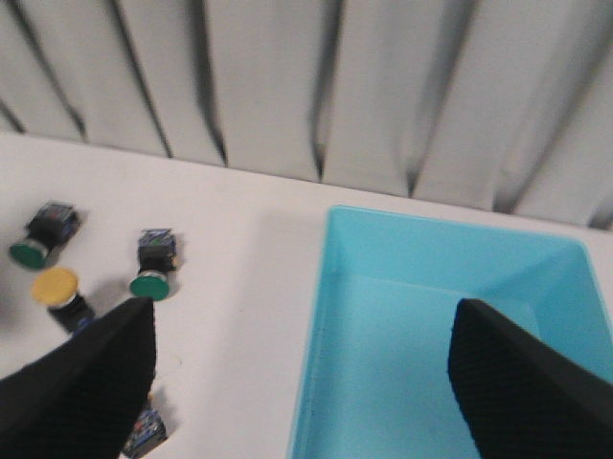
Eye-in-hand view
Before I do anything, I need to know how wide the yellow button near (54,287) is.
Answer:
Maybe 3.7 cm.
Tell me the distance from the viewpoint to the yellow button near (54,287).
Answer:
About 41.1 cm from the camera.
